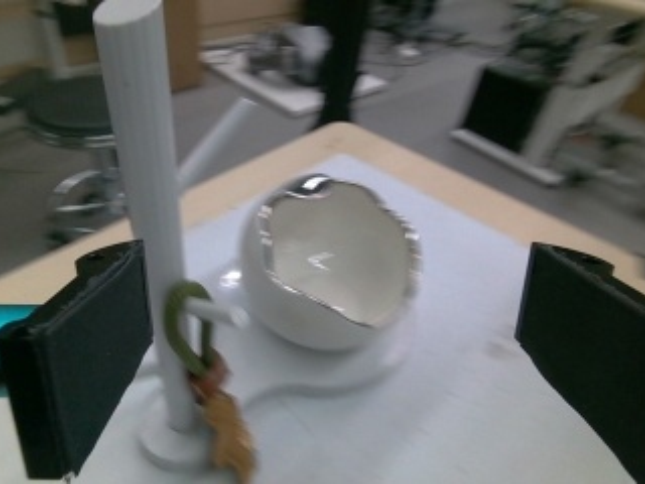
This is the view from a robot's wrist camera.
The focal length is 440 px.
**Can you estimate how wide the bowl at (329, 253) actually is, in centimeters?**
12.0 centimeters

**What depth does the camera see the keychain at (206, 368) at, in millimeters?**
235 millimeters

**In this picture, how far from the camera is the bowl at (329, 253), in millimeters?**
369 millimeters

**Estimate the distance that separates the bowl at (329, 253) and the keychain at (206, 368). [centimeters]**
16.6 centimeters

